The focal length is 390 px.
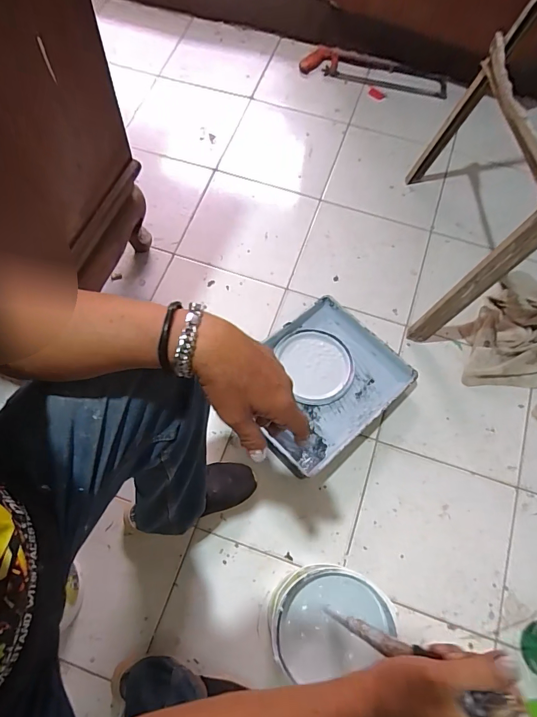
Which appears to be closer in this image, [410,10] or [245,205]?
[245,205]

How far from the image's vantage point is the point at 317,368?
902 millimetres

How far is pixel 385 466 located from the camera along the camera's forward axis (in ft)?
2.723

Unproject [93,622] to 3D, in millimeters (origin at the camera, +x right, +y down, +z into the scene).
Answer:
(-328, 494, 625)

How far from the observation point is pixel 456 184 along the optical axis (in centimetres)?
132.4

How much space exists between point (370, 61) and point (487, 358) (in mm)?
1178

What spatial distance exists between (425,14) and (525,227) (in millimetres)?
941

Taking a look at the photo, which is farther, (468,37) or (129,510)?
(468,37)

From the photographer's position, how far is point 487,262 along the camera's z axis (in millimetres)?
806

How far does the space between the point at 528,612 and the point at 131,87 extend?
177.6 cm

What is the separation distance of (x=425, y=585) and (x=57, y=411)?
73.1 cm

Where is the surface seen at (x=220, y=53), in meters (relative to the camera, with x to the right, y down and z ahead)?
(-0.174, -0.979, 1.500)

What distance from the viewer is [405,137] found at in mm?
1376

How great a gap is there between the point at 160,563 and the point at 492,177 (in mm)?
1447

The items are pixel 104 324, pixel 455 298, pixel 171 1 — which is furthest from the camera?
pixel 171 1

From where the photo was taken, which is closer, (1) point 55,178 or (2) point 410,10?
(1) point 55,178

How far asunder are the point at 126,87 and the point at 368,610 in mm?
1608

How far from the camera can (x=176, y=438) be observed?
42.6cm

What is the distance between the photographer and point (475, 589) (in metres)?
0.711

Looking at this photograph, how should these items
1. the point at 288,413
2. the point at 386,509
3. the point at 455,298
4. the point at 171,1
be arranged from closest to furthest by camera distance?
the point at 288,413 < the point at 386,509 < the point at 455,298 < the point at 171,1

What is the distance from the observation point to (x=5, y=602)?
9.65 inches

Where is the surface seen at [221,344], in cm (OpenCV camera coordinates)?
(-4.1, -0.6, 32.7)

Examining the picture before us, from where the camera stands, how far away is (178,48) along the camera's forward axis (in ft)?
4.863
